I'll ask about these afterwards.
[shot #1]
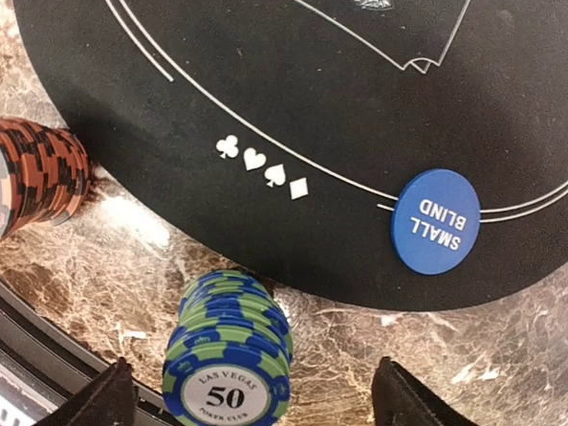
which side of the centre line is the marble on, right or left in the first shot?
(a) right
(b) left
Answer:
(b)
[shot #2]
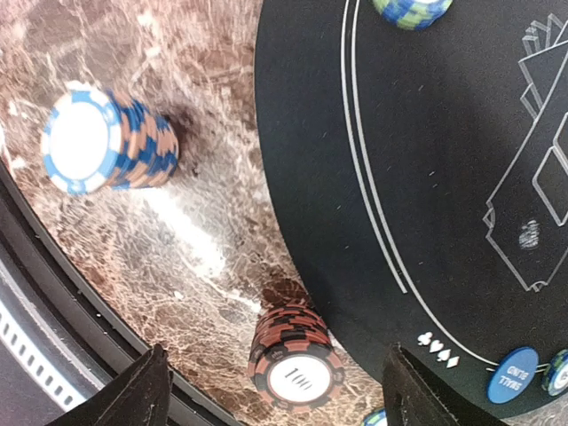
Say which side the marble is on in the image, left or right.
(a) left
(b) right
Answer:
(a)
